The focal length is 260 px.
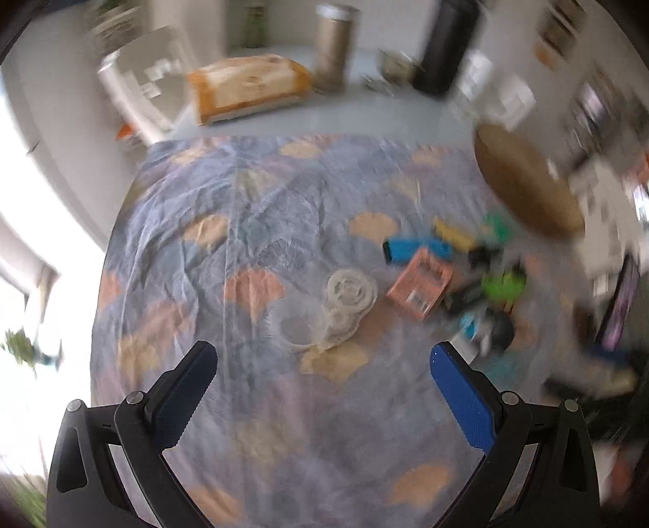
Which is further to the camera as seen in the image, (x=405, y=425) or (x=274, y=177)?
(x=274, y=177)

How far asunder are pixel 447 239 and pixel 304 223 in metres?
0.16

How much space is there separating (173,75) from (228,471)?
0.81m

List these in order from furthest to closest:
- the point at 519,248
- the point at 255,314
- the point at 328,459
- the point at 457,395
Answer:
the point at 519,248, the point at 255,314, the point at 328,459, the point at 457,395

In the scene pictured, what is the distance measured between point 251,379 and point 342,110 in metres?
0.43

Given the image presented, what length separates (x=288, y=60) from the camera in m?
0.33

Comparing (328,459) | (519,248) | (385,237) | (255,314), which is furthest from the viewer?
(519,248)

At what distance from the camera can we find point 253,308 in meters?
0.21

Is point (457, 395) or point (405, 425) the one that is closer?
point (457, 395)

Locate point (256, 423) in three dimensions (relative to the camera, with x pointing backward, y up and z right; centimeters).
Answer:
(-16.1, -12.0, -5.2)

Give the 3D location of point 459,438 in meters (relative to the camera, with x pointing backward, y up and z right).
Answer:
(-0.168, -0.158, 0.124)

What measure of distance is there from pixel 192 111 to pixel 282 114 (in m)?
0.17

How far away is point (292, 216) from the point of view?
0.26 m

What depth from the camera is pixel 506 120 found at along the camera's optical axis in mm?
572

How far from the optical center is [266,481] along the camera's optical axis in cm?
13.8

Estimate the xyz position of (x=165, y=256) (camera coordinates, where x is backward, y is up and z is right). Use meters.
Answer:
(-0.218, 0.008, -0.157)

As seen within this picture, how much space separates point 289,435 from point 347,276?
0.14m

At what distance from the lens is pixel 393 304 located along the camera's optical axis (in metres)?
0.23

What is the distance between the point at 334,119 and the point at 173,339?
1.269ft

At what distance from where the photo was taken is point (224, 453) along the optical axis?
0.14 m

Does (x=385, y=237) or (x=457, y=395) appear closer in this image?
(x=457, y=395)

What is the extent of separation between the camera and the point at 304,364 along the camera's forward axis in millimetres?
190

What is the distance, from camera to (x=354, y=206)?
27.9cm
